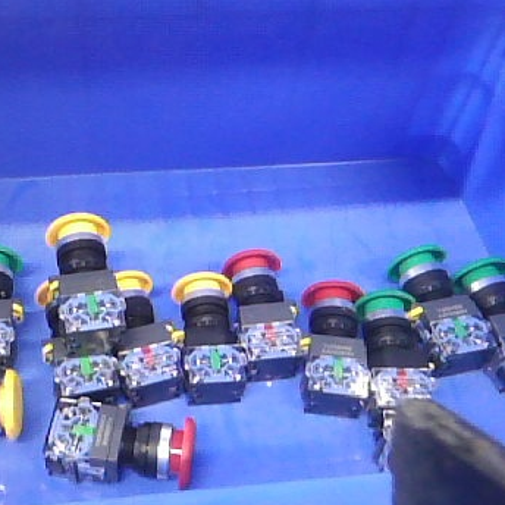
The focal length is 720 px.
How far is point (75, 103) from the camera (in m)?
0.47
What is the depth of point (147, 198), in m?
0.52
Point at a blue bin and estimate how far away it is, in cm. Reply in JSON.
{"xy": [338, 118], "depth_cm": 51.1}
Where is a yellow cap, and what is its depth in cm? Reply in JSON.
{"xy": [80, 222], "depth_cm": 42.3}
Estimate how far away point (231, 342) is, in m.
0.42
